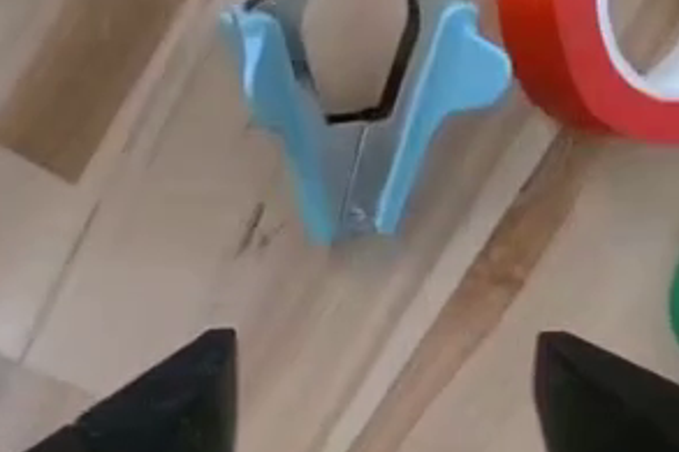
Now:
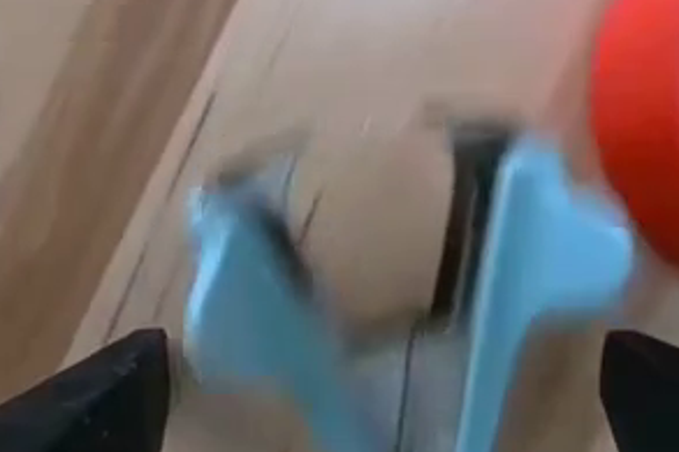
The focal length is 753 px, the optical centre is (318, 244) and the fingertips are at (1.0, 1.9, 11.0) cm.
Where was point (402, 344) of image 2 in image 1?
[359, 123]
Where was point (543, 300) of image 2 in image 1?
[452, 105]
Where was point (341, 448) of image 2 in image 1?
[310, 190]
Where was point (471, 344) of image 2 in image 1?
[403, 129]
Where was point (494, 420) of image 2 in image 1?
[410, 182]
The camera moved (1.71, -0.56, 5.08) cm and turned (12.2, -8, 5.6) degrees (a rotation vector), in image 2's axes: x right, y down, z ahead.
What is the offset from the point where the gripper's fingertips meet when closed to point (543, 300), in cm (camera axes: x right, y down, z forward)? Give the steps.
In image 1: (452, 105)
Lens distortion: small
Corrected for the turn = (452, 105) rotated by (-12.2, 8, -5.6) degrees = (554, 247)
Parallax in y = 247 - 300 = -53 px
Pixels from centre = 247 - 244 = 3 px
Depth = (focal length * move down - pixels from centre * move ahead) / parallax = (753 * (-0.56) - 3 * 5.08) / (-53) = (-421.68 - 15.24) / (-53) = -436.92 / (-53) = 8.2 cm
Right of the camera = (x - centre x) * depth / focal length = (543 - 318) * 8.2 / 753 = 2.5 cm
Down from the camera = (y - centre y) * depth / focal length = (300 - 244) * 8.2 / 753 = 0.6 cm
From the fingertips = (right, down, depth) - fingertips = (2.5, 0.6, 8.2) - (1.0, 1.9, 11.0) = (1.5, -1.3, -2.8) cm
Would the fingertips close on that exact spot? no
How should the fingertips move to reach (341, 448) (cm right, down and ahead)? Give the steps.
In image 1: (310, 190)
Lens distortion: small
Corrected for the turn = (310, 190) rotated by (-12.2, 8, -5.6) degrees = (419, 347)
Parallax in y = 347 - 448 = -101 px
Pixels from centre = 347 - 244 = 103 px
Depth = (focal length * move down - pixels from centre * move ahead) / parallax = (753 * (-0.56) - 103 * 5.08) / (-101) = (-421.68 - 523.24) / (-101) = -944.92 / (-101) = 9.4 cm
Right of the camera = (x - centre x) * depth / focal length = (341 - 318) * 9.4 / 753 = 0.3 cm
Down from the camera = (y - centre y) * depth / focal length = (448 - 244) * 9.4 / 753 = 2.5 cm
From the fingertips = (right, down, depth) - fingertips = (0.3, 2.5, 9.4) - (1.0, 1.9, 11.0) = (-0.7, 0.6, -1.6) cm
Would the fingertips close on that exact spot? yes
